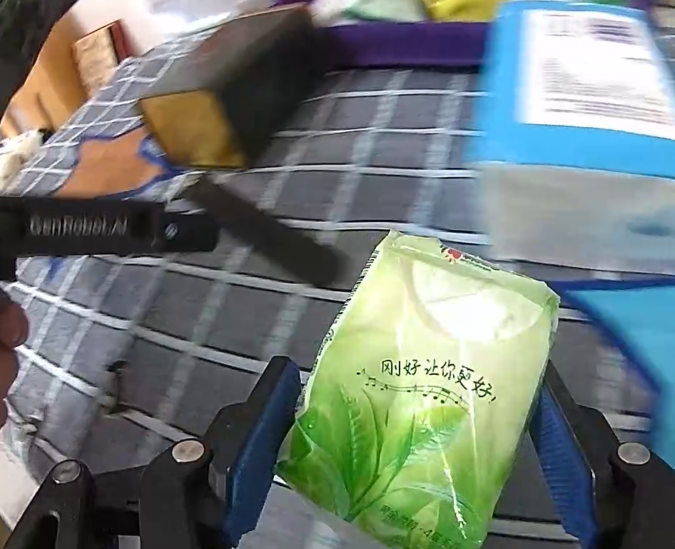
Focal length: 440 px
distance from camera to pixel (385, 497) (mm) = 86
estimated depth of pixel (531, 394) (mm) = 93
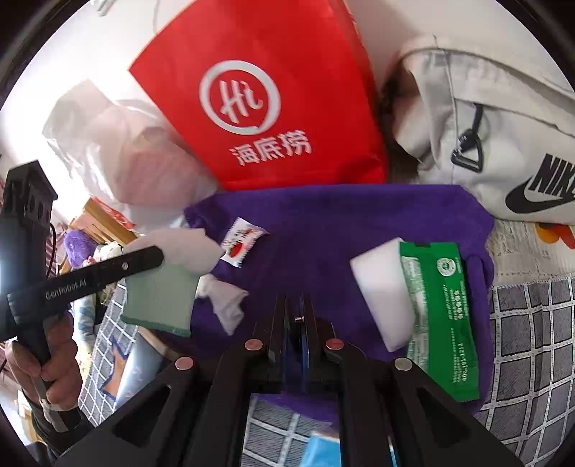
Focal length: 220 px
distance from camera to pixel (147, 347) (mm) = 171
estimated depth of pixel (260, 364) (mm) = 70
